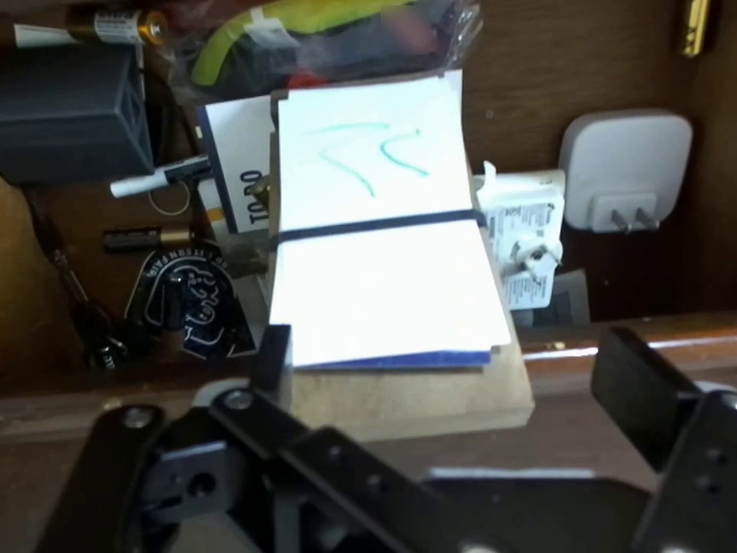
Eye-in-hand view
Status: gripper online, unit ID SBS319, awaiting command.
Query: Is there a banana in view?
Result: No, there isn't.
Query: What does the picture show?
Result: A black gripper is over an open wooden drawer holding a strapped stack of paper on a wooden board, white plug adapters, batteries and other odds and ends.
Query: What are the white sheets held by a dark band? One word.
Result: Paper
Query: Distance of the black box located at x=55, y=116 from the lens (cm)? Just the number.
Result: 23.9
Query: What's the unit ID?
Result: SBS319
